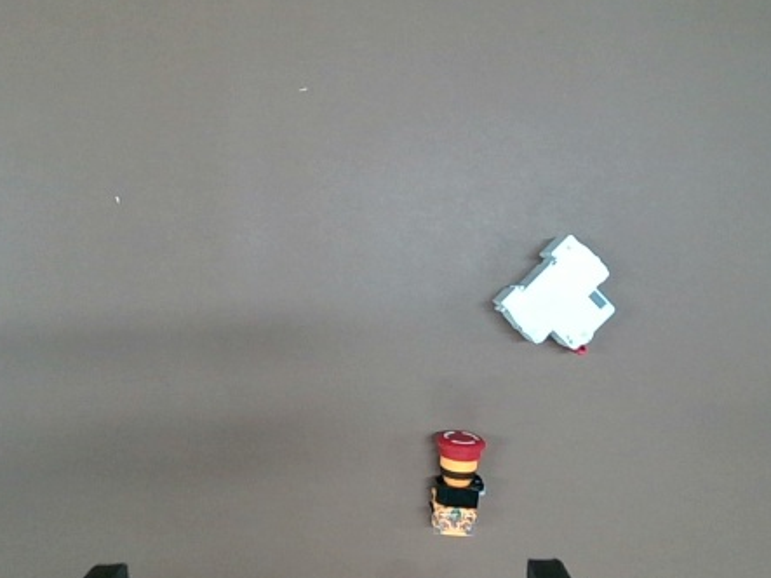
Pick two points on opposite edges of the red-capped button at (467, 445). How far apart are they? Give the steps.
Actual span ≈ 3.6 cm
Endpoints: (437, 445), (484, 445)
Span in pixels = 484 − 437 = 47 px
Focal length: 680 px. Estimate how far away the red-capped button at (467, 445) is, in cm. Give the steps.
Distance = focal length × actual span / span in pixels = 680 × 3.6 / 47 = 52.1 cm
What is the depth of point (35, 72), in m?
0.511
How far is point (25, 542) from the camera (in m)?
0.545
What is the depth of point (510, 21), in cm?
51.7
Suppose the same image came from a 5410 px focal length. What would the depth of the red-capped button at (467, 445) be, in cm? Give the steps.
Distance = focal length × actual span / span in pixels = 5410 × 3.6 / 47 = 414.4 cm
